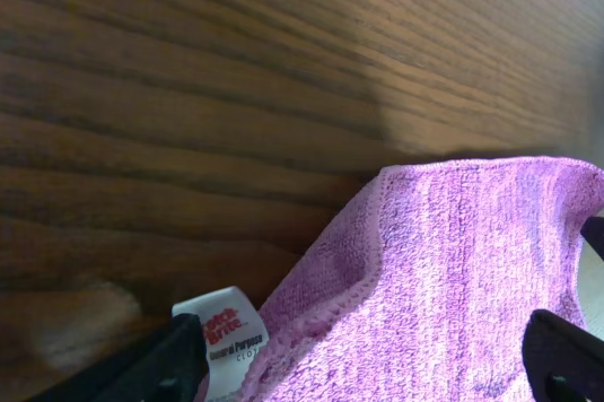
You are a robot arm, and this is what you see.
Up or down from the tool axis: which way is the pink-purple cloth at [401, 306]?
down

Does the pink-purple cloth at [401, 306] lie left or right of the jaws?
right

